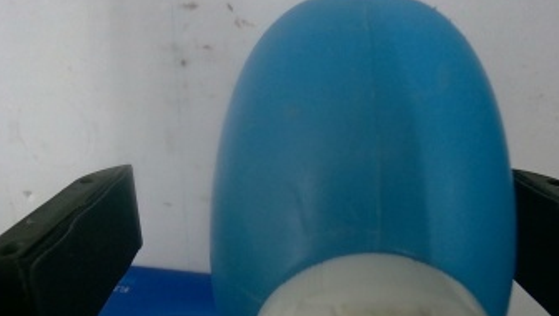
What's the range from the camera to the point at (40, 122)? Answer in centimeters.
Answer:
23.2 cm
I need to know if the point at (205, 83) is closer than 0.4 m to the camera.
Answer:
yes
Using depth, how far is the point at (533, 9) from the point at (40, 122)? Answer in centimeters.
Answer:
29.7 cm
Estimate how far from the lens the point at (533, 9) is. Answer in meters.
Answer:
0.187 m
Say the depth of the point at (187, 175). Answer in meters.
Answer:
0.234 m
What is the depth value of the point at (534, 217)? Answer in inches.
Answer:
3.1 in
